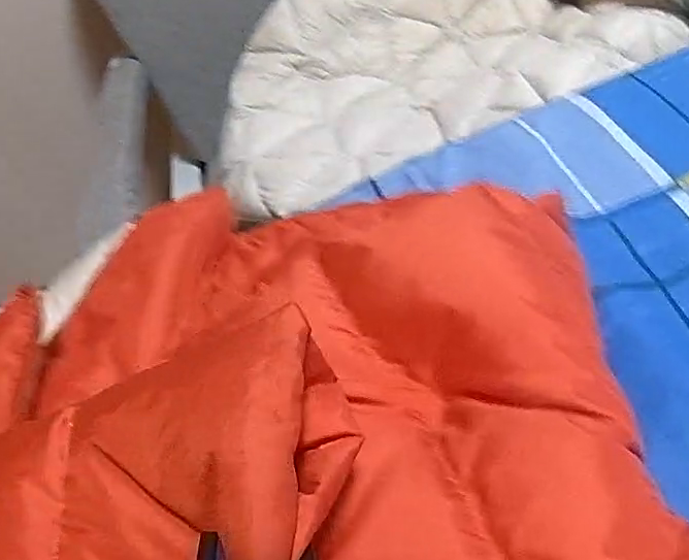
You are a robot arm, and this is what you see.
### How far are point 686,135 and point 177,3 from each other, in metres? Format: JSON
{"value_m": 0.771}

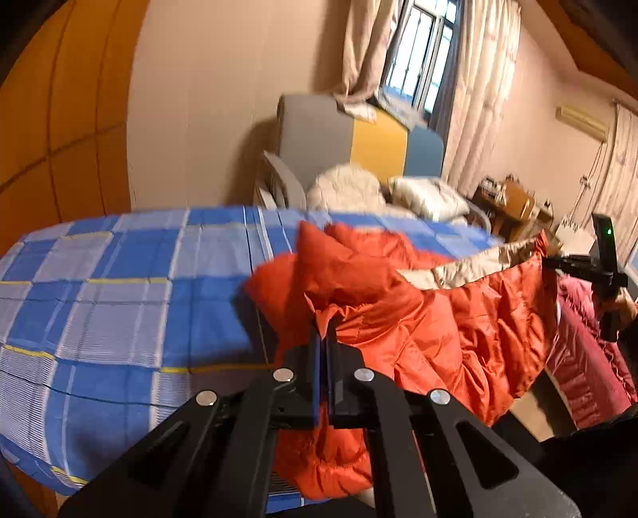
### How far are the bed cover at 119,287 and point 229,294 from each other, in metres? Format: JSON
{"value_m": 0.195}

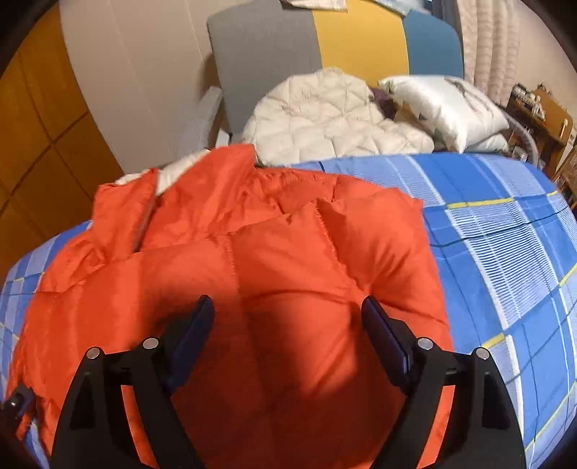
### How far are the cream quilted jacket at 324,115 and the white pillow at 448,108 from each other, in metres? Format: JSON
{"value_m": 0.382}

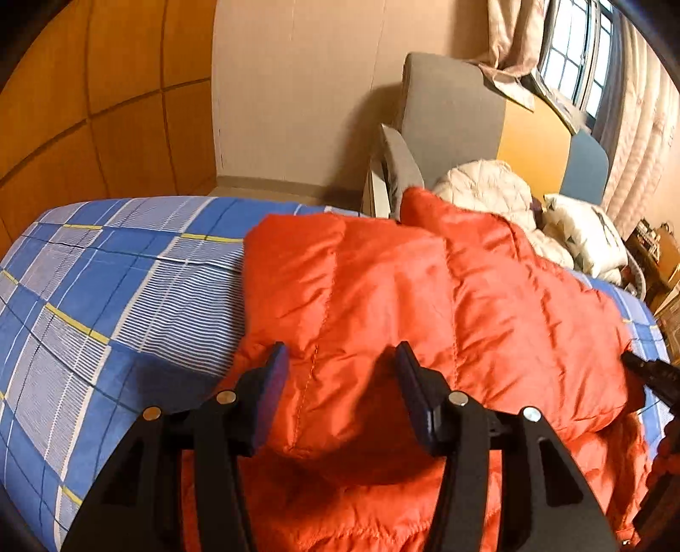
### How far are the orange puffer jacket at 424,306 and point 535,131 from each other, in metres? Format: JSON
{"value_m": 1.115}

